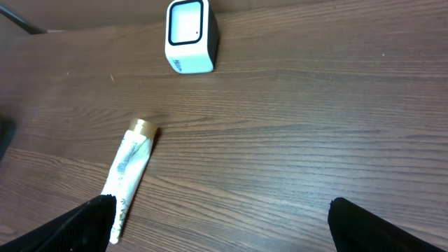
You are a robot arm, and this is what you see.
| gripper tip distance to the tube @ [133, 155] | 34 centimeters. |
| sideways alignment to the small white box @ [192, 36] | Left: 6 centimeters. |
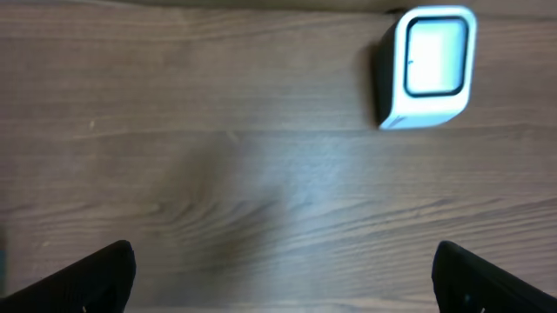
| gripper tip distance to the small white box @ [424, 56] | 30 centimeters. |
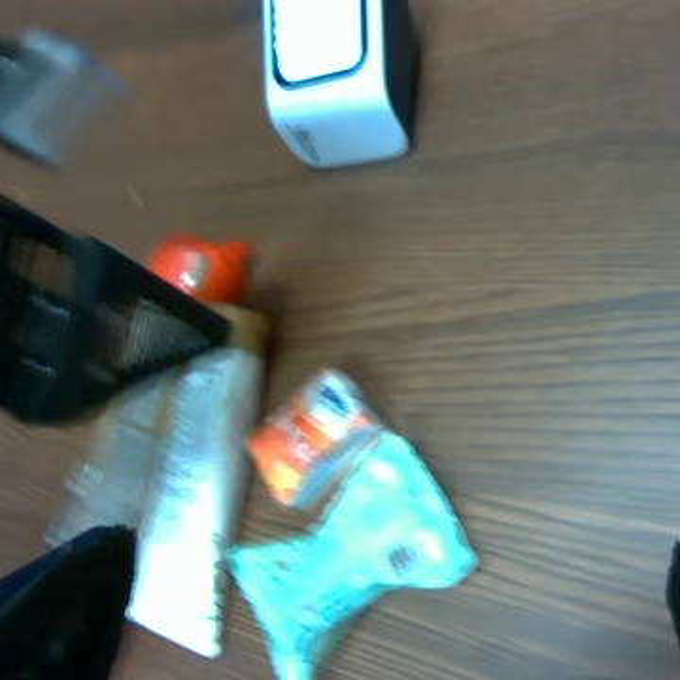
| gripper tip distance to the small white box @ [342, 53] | 36 centimeters. |
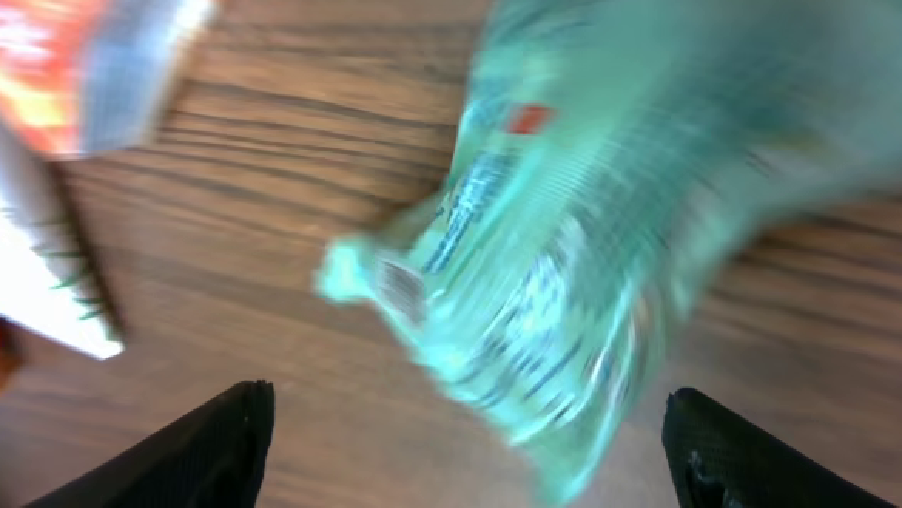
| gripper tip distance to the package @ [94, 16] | 11 centimeters. |
